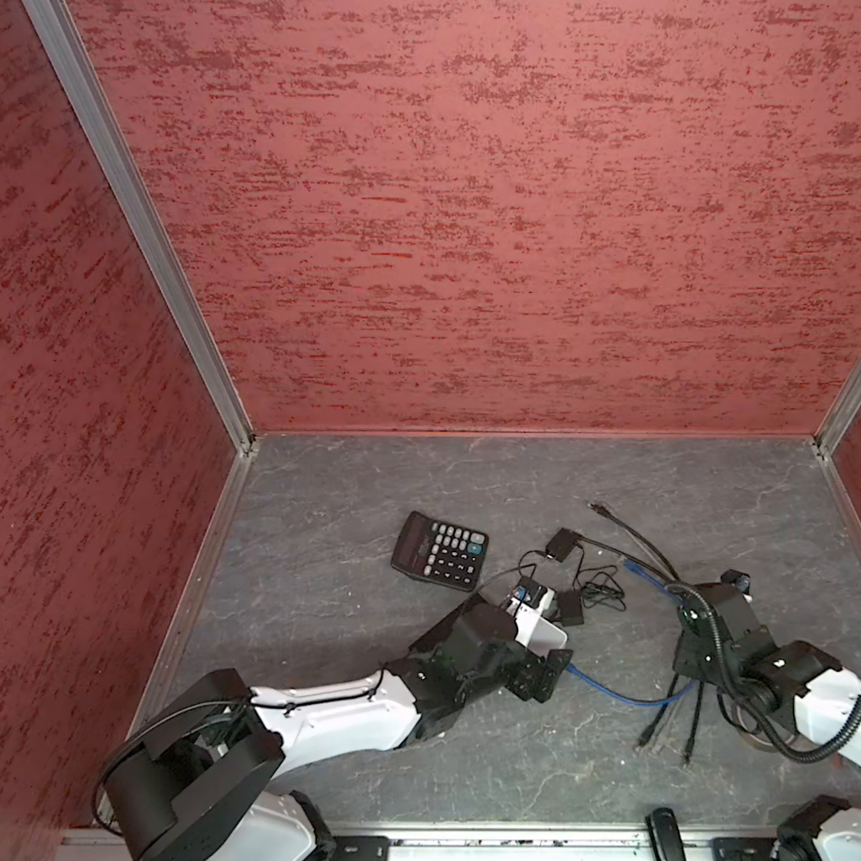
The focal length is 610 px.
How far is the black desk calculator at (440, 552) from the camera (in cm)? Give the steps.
Edge pixels: (430, 583), (449, 520)
True span: about 11.7 cm
Apparent span = sqrt((449 - 430)^2 + (583 - 520)^2) = 66 px
Distance from the camera = focal length * true span / apparent span = 610 * 11.7 / 66 = 108.1 cm
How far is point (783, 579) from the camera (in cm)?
103.8
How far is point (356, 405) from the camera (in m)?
1.22
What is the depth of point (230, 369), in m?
1.15
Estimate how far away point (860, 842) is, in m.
0.60
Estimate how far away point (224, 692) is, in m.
0.47
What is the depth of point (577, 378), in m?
1.16
